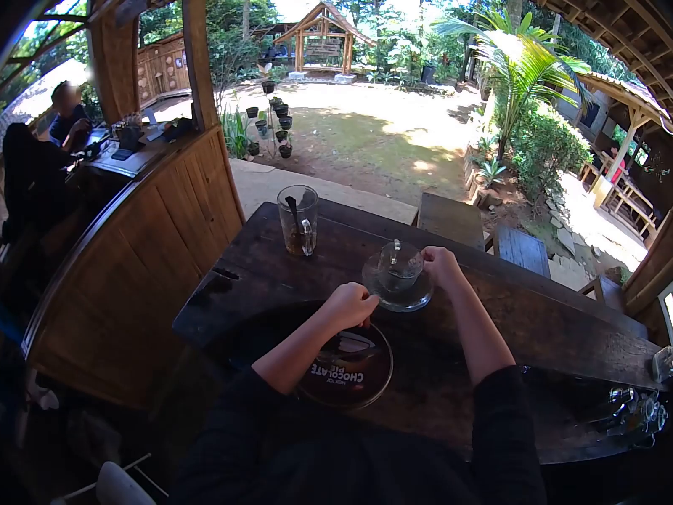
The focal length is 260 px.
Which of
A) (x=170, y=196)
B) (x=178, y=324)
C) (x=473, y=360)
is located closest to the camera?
(x=473, y=360)

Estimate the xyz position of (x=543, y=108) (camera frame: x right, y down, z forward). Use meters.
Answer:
(2.529, -1.832, 2.050)

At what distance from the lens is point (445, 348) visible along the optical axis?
55.8 centimetres

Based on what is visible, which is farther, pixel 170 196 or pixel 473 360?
pixel 170 196

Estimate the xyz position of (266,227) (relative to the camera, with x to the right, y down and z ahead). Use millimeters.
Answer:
(-161, -57, 580)

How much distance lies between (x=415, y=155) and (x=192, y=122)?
3.376 m

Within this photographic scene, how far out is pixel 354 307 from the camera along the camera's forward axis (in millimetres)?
386

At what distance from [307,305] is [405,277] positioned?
189 mm

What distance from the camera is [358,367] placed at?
444 mm

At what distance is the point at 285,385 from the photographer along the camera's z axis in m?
0.346

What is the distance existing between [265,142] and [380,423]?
3.616m

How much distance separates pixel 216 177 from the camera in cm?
121.3

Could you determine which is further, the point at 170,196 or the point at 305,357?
the point at 170,196

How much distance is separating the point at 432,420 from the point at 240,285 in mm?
492

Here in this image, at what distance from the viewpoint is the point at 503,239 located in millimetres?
991

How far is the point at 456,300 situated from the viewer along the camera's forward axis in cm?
39.5

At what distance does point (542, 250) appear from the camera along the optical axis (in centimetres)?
95.8

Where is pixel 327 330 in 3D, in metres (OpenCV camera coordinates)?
(-0.014, 0.114, 0.370)

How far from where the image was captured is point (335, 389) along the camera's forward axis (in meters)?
0.428

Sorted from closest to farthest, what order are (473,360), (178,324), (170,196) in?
1. (473,360)
2. (178,324)
3. (170,196)

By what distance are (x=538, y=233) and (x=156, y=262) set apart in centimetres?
331.1

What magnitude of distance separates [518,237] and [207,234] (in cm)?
158.8
